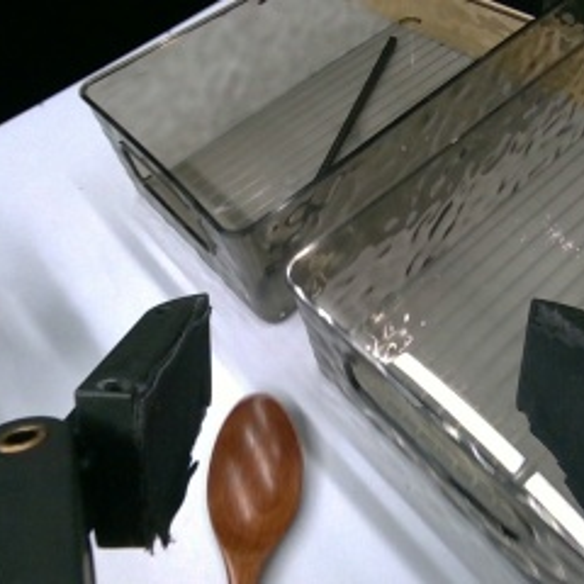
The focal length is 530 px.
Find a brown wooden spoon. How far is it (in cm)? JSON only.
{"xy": [254, 480], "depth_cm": 21.8}
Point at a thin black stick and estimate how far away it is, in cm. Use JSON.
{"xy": [390, 42], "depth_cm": 39.7}
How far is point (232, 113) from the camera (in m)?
0.366
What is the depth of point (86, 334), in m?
0.295
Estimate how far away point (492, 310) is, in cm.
26.2
